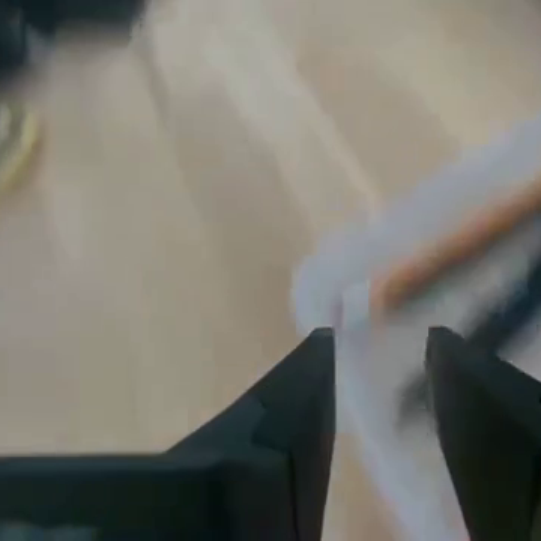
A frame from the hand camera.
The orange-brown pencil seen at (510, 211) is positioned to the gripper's right.
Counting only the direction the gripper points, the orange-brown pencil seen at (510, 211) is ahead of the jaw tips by 13.8cm.
